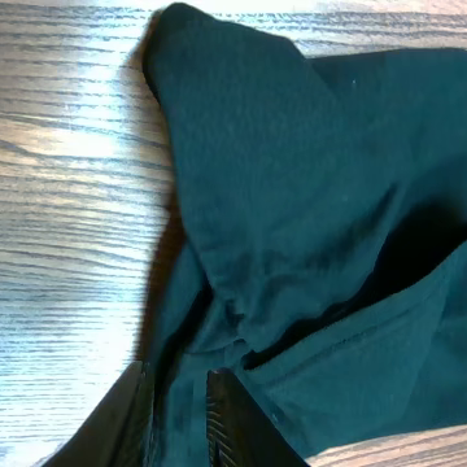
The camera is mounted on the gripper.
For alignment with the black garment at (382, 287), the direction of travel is right.
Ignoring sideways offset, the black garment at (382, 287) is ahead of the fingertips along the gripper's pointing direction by 11.2 cm.
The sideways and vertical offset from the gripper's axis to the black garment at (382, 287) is 10.3 cm right and 4.7 cm down.
